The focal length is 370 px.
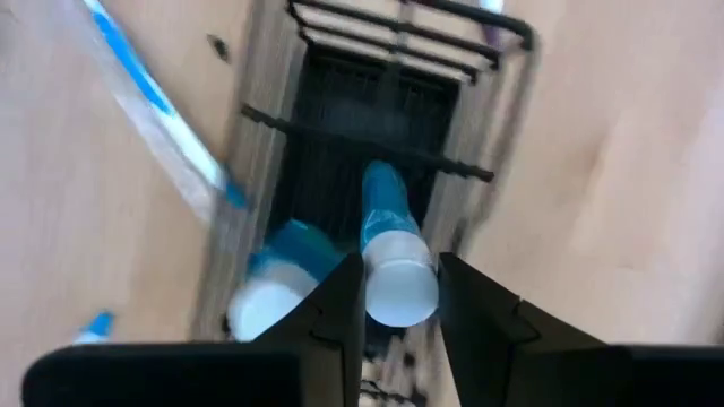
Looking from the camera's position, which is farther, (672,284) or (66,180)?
(672,284)

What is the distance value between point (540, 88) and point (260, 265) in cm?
17.2

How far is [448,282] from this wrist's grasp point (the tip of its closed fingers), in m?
0.024

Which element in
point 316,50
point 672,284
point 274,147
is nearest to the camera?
point 316,50

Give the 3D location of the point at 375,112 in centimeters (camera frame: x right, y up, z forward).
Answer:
(0.6, 4.7, 18.6)

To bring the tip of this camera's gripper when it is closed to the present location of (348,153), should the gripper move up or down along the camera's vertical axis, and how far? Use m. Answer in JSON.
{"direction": "up", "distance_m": 0.046}

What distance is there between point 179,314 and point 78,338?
60 millimetres

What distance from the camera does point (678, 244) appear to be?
0.699 feet

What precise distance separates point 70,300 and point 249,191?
121mm

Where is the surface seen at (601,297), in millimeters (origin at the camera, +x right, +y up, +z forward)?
(142, -55, 217)

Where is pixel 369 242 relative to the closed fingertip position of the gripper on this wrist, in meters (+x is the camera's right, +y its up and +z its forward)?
(-0.009, 0.007, 0.007)

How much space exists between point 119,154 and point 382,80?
0.145 meters

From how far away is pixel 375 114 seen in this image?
186 mm

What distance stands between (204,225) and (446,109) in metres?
0.144

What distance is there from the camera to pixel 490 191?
20.5cm

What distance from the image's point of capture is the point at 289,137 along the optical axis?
0.190 m

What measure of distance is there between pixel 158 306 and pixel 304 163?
0.119 meters

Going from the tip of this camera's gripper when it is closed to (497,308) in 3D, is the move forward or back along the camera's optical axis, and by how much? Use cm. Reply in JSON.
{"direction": "back", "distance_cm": 3.9}

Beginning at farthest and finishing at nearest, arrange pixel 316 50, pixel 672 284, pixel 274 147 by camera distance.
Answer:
1. pixel 672 284
2. pixel 274 147
3. pixel 316 50

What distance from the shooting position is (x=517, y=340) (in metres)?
0.059

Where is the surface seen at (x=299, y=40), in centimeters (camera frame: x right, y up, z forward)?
(-3.4, 8.6, 18.8)

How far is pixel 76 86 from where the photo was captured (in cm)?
18.8

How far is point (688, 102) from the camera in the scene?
0.657 ft

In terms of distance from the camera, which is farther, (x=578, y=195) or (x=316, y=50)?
(x=578, y=195)

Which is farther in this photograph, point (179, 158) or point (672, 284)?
point (672, 284)

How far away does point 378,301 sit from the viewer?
103 mm

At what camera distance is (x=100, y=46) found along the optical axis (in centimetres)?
18.5
